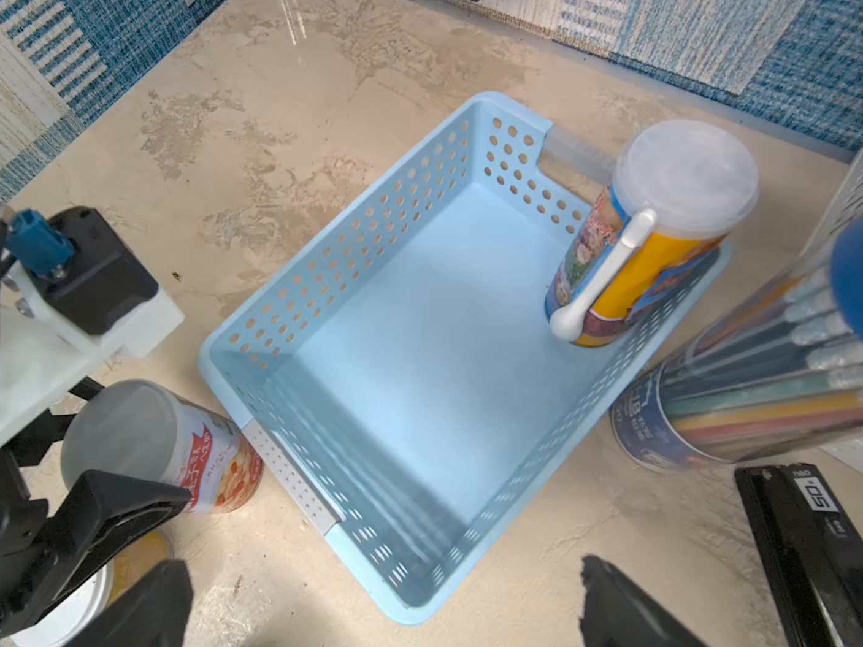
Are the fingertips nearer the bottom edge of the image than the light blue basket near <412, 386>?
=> Yes.
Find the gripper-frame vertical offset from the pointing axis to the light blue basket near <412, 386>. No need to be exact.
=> It's 9 centimetres down in the gripper's frame.
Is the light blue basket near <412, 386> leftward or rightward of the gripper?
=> Right, judging by the image.
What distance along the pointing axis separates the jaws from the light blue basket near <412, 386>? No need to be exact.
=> 23 centimetres along the approach axis.
